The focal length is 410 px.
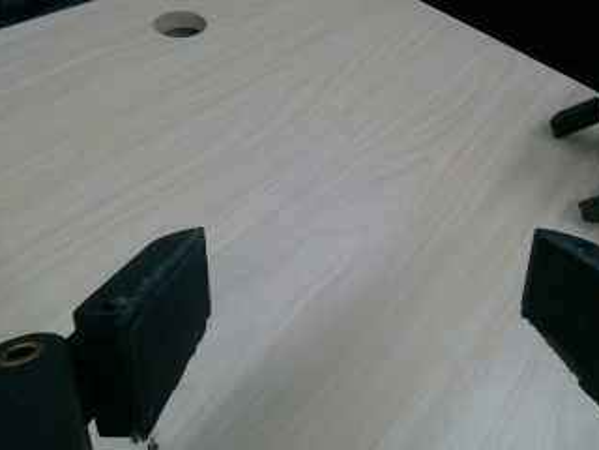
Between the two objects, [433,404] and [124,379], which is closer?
[124,379]

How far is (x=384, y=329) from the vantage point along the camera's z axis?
0.786ft

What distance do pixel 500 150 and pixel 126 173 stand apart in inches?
11.74

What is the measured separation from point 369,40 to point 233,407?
1.206 ft

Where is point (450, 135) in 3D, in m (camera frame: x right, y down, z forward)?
(0.130, -0.077, 0.342)

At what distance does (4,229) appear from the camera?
0.868 ft

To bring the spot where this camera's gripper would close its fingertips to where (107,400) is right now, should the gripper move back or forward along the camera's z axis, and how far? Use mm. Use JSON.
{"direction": "back", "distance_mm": 45}

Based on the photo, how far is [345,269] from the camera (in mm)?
261

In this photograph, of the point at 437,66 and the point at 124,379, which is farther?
the point at 437,66

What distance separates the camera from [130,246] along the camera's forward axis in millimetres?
262

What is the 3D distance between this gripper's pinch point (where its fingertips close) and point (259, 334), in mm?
140

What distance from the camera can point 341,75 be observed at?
0.377 m

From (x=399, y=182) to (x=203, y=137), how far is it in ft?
0.508

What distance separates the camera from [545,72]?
16.13 inches

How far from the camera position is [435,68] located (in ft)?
1.304

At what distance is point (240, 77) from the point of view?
36.6cm

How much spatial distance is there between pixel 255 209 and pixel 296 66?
0.171m

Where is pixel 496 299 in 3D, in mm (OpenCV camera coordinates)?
(129, 48, 255)

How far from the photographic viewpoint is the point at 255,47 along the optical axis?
394 mm

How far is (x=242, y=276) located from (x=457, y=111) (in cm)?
24.9

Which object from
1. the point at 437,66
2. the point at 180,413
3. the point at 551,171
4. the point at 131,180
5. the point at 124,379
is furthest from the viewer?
the point at 437,66

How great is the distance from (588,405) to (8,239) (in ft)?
1.177

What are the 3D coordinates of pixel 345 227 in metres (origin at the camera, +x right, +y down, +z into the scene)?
(0.032, 0.002, 0.279)

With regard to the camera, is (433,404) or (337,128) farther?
(337,128)

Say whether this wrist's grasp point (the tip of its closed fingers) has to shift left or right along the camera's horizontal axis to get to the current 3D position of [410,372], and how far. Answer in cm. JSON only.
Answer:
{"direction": "right", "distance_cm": 4.5}

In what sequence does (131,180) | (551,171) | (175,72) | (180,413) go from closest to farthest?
(180,413)
(131,180)
(551,171)
(175,72)

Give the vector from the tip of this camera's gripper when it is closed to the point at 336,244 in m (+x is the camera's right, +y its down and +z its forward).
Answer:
(0.006, 0.006, 0.159)
